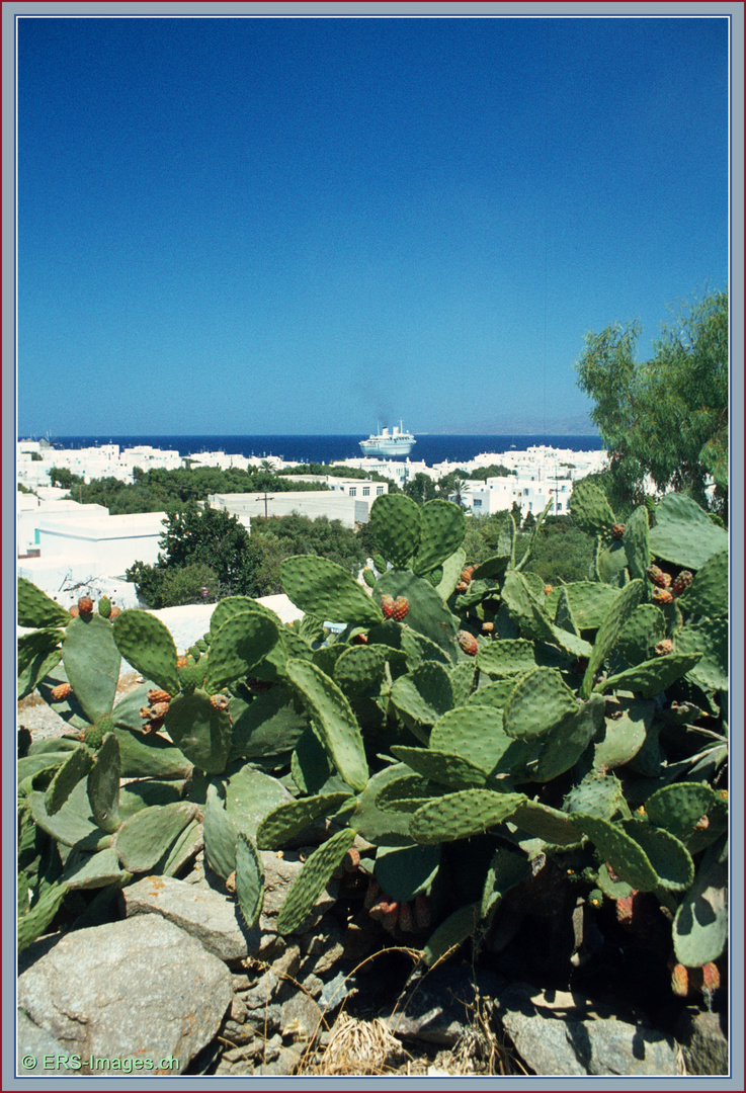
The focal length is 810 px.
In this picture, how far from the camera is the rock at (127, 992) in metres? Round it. 1.9 metres
